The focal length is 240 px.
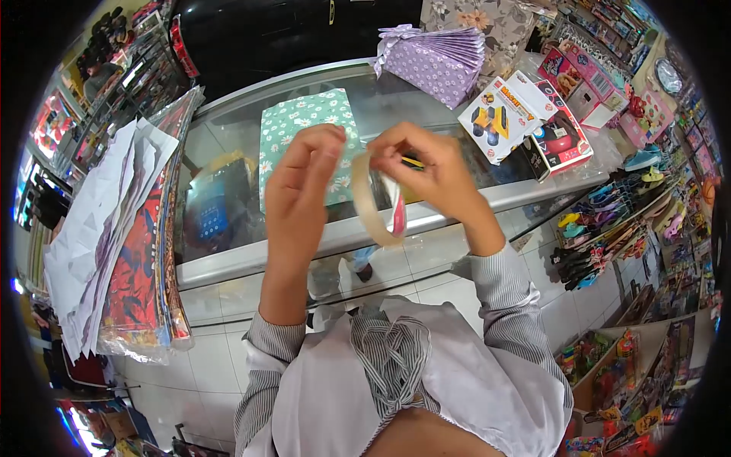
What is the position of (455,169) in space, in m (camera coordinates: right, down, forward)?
(0.074, -0.058, 0.190)

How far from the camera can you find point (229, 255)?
252 millimetres

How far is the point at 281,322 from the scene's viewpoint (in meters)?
0.239

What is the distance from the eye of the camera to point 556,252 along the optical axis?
44.27 inches

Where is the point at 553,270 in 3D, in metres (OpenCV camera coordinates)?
(1.349, 0.255, 1.332)

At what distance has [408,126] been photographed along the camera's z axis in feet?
0.581

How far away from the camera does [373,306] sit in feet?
1.662

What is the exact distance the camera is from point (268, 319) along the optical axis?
0.234m

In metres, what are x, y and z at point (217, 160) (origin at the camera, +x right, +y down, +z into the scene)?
(-0.391, -0.191, 0.480)

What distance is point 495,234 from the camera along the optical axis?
0.240 metres

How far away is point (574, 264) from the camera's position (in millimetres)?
1023

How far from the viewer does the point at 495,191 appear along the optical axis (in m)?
0.288

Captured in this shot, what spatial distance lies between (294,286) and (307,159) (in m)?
0.118
